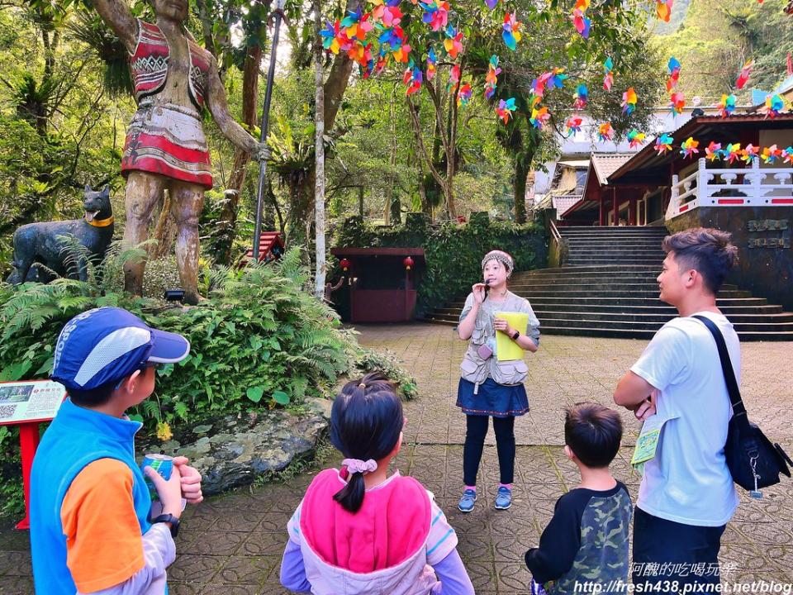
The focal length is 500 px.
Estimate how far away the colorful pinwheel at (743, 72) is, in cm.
689.8
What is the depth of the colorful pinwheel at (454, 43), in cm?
529.1
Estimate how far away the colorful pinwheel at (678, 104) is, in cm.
667.6
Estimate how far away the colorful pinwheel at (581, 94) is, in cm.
726.6
